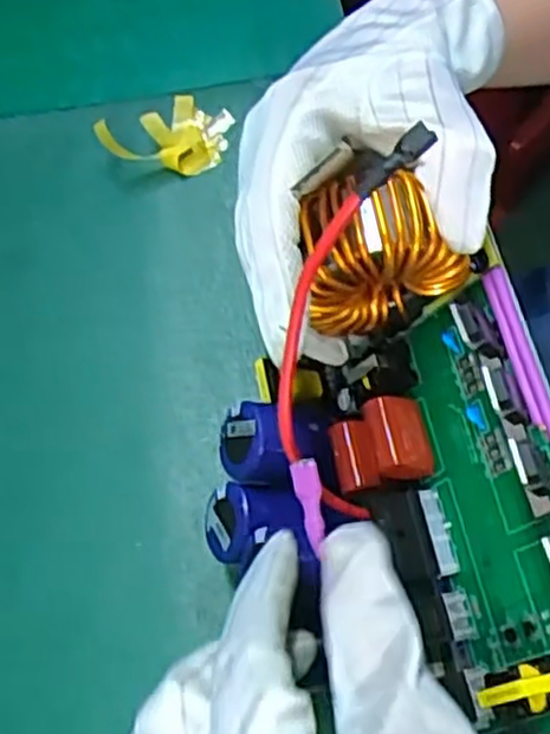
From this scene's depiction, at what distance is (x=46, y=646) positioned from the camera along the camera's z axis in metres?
0.358

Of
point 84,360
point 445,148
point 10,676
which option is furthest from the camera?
point 84,360

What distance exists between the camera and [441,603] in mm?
286

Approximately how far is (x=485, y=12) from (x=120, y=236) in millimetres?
212

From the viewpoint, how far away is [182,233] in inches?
17.02

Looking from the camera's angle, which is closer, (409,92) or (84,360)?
(409,92)

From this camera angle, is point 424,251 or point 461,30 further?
point 461,30

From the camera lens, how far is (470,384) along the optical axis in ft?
0.976

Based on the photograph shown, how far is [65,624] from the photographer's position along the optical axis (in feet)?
1.183

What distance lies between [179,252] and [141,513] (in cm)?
13.2

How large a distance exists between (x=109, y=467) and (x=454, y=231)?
0.196 metres

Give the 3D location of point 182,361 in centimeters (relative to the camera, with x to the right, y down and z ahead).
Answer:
(-4.3, -0.3, 40.5)

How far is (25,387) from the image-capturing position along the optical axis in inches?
15.97

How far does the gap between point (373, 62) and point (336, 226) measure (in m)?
0.085

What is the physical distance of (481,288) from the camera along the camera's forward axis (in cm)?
29.6

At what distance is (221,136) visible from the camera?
45.1cm

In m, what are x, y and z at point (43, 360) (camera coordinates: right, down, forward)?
(-0.110, -0.004, 0.412)

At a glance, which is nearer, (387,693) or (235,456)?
(387,693)

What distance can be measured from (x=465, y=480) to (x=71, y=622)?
17.6 centimetres

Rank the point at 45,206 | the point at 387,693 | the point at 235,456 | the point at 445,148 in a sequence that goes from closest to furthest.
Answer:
the point at 387,693, the point at 445,148, the point at 235,456, the point at 45,206

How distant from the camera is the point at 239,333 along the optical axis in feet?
1.323

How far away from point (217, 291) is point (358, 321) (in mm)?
127

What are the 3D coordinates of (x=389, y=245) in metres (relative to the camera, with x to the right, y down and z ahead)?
(0.037, -0.039, 0.269)
